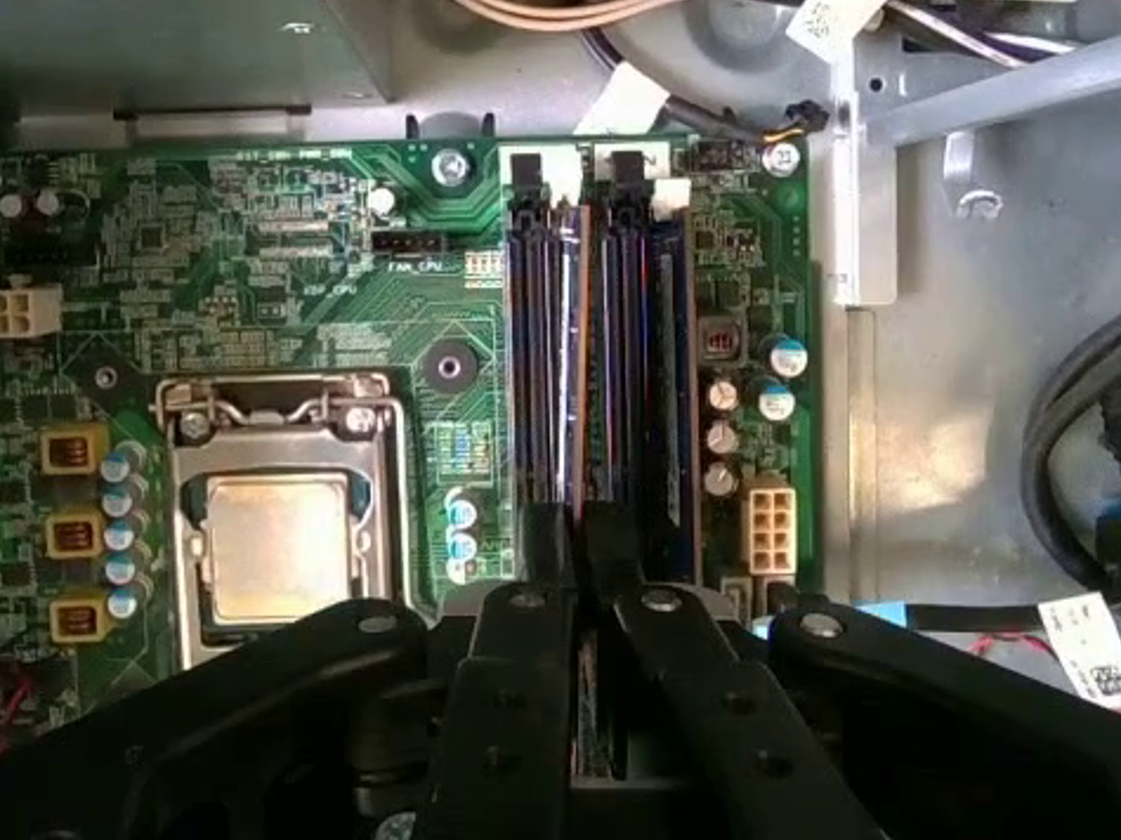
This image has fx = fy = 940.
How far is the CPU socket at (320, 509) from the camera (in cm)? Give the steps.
Real size ≈ 5.0 cm
Edges: (176, 523), (404, 501)
Size in the image = √((404 - 176)² + (523 - 501)²) = 229 px
Distance = focal length × real size / size in the image = 940 × 5.0 / 229 = 20.5 cm
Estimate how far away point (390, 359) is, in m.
0.205
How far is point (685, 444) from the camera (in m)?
0.186
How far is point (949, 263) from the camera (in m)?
0.225
